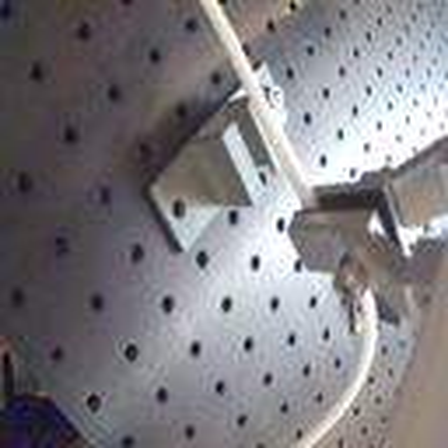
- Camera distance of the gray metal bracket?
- Roughly 6.3 inches from the viewpoint.
